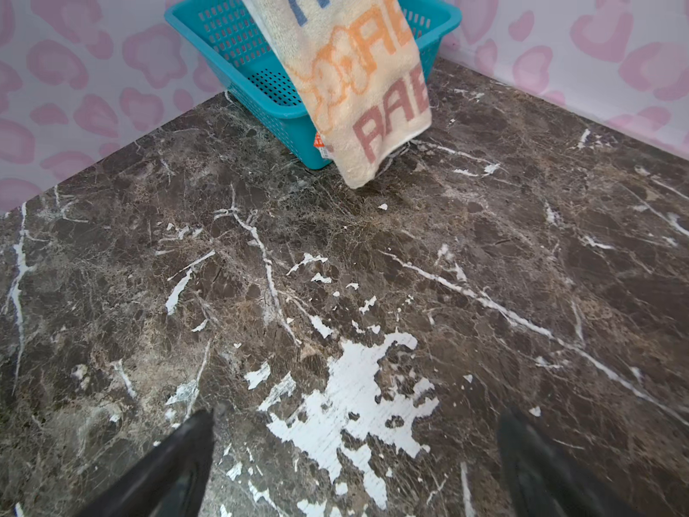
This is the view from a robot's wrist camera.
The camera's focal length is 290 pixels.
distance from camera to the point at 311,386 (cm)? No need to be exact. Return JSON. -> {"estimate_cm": 25}
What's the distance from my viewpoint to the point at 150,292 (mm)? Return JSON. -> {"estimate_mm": 319}
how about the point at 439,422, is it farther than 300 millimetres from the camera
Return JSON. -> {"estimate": false}
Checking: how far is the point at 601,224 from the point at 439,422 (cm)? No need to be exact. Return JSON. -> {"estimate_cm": 26}
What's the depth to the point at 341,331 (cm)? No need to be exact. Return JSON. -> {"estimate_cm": 27}
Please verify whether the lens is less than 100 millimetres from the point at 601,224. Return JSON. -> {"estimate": false}
